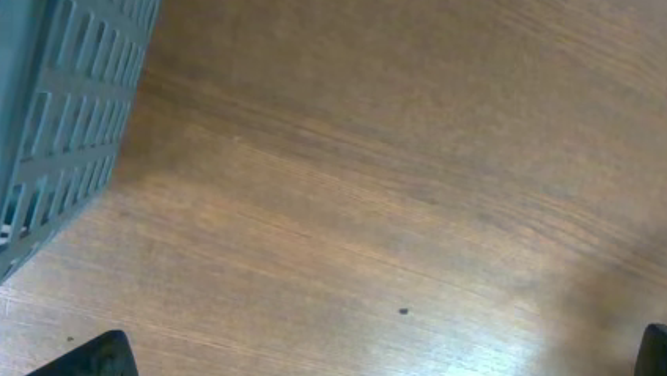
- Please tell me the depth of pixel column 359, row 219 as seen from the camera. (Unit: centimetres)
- 43.8 cm.
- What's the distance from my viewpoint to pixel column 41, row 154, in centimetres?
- 21.7 cm.
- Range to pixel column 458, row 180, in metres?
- 0.442 m.
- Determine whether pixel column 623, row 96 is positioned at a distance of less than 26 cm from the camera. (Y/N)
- N.
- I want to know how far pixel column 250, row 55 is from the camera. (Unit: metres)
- 0.416 m.
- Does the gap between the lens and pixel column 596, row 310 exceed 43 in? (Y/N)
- N.
